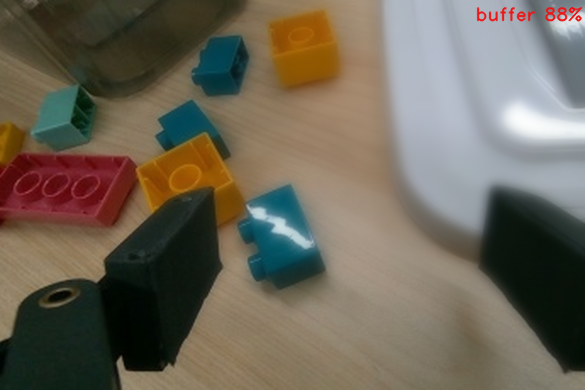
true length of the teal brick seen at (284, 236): 3.4 centimeters
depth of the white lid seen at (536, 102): 15.2 centimeters
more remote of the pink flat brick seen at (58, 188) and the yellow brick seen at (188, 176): the pink flat brick
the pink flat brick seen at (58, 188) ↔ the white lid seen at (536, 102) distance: 21.4 centimeters
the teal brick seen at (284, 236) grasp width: 2.0 centimeters
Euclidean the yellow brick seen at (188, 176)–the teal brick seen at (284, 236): 4.8 centimeters
